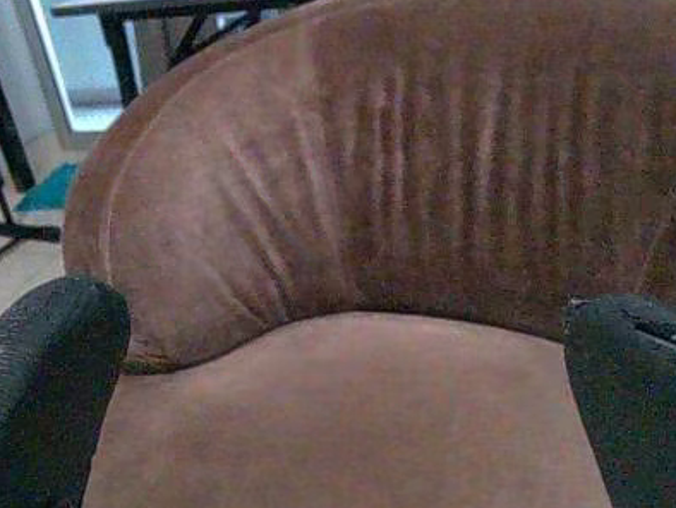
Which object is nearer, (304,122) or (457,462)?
(457,462)

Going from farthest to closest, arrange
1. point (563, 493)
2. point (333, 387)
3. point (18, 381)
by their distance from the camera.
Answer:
point (333, 387), point (563, 493), point (18, 381)

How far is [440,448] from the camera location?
2.056ft

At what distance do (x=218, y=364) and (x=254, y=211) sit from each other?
0.593 feet

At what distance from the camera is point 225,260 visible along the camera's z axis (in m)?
0.795

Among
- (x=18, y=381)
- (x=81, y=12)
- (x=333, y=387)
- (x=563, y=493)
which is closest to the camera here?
(x=18, y=381)

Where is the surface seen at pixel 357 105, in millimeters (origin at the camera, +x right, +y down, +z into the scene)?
(21, -169, 799)

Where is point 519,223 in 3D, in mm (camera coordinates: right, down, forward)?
(189, -32, 751)

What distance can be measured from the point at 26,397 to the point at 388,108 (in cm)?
75.0

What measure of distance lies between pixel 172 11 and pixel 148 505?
0.709 metres

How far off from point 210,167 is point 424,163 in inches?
9.41

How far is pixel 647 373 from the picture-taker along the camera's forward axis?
8.1cm

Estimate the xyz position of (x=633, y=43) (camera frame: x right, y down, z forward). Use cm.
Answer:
(28.2, -20.2, 69.0)

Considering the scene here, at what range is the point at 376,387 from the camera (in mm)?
711

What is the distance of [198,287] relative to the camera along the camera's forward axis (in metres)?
0.780

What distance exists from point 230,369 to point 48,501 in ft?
2.376

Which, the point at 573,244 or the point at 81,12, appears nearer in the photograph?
the point at 573,244

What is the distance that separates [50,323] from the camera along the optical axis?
0.077 metres

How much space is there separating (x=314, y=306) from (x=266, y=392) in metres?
0.165

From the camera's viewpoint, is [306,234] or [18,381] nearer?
[18,381]

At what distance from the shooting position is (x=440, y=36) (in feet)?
2.550

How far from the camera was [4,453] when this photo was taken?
62mm

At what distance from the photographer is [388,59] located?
0.792m
